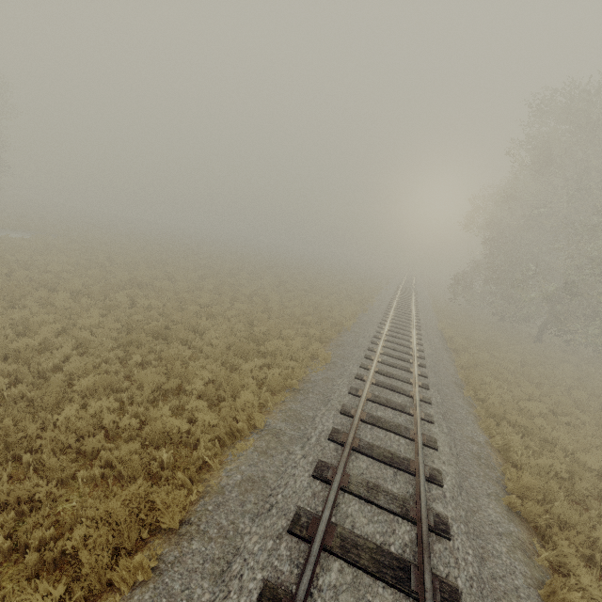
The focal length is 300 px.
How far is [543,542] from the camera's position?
6.13 metres

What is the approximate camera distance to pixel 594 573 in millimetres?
5316

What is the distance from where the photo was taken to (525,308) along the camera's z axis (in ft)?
80.6

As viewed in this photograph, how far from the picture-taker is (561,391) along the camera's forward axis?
14453 millimetres

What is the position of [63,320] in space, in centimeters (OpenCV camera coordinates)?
(-838, 68, 1062)

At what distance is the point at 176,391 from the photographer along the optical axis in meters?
8.66

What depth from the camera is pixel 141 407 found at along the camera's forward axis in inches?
279

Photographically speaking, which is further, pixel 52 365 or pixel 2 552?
pixel 52 365

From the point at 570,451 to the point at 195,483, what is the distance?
10.1 metres

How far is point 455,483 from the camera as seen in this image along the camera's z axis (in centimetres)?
643

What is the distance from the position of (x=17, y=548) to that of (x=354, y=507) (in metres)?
5.08

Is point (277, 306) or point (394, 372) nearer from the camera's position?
point (394, 372)

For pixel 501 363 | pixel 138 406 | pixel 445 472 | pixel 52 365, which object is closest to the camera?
pixel 445 472

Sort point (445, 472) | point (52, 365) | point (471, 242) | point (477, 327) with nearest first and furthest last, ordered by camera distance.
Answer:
point (445, 472)
point (52, 365)
point (477, 327)
point (471, 242)

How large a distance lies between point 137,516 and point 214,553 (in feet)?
5.22

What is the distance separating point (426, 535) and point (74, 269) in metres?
19.6

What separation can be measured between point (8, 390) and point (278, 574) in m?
6.99

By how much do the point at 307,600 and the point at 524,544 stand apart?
14.6ft

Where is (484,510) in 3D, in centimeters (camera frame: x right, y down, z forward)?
(368, 419, 602)

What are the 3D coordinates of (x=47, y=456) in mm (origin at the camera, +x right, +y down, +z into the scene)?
(-4619, 2836, 5484)

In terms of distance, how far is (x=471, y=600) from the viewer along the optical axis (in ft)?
13.8
